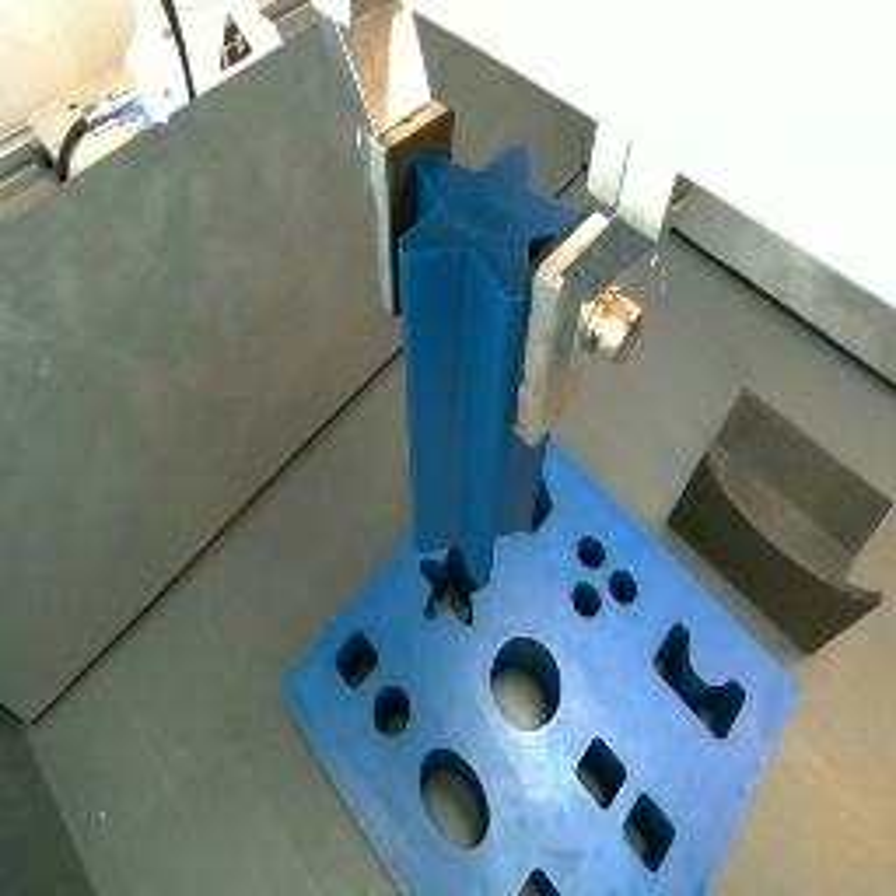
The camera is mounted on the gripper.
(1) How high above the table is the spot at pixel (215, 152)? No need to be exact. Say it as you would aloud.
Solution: fourteen centimetres
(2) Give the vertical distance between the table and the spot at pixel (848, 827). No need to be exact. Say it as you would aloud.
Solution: zero centimetres
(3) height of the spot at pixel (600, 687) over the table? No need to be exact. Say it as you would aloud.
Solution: five centimetres
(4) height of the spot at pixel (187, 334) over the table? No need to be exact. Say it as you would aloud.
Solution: nine centimetres
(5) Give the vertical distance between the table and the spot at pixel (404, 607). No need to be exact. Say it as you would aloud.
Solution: five centimetres
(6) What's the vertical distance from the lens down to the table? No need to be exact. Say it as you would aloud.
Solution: thirty-nine centimetres
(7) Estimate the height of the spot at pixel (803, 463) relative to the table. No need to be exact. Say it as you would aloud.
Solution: three centimetres
